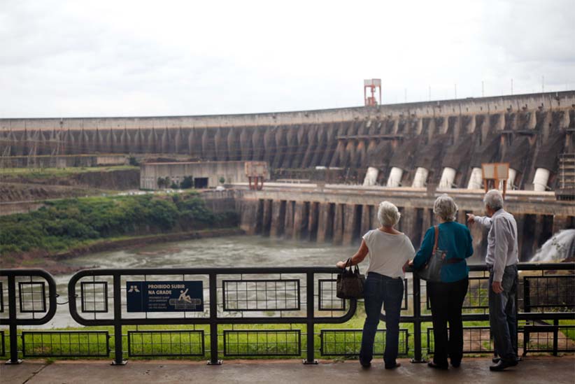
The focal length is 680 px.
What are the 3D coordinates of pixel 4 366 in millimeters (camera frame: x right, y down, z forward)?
(-2802, 1725, 6734)

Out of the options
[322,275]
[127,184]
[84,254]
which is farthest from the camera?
[127,184]

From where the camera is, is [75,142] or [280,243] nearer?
[280,243]

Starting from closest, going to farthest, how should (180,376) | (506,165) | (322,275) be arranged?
(180,376) < (322,275) < (506,165)

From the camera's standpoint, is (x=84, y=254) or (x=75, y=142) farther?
(x=75, y=142)

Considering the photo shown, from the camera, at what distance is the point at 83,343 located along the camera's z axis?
7414mm

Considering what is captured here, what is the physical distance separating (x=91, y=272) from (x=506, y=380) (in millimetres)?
4068

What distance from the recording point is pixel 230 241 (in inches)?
1727

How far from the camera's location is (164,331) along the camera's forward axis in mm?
6922

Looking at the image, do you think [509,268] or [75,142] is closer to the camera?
[509,268]

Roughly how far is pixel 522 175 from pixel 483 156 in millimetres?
3100

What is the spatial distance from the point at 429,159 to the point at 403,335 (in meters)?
43.0

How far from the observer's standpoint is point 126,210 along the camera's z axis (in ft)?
143

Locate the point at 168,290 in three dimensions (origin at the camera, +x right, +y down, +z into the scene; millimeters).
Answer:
(-1189, 983, 6781)

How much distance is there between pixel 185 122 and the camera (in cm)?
6688

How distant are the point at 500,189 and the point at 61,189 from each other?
30.5m

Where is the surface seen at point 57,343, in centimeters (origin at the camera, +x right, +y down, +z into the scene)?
(-253, 167, 749)

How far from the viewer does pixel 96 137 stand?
65.3 metres

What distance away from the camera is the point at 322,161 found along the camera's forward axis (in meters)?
62.2

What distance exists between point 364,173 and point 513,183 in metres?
15.3

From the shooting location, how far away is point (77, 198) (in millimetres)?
45562

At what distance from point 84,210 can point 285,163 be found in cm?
2584

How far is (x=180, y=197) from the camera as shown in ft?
157
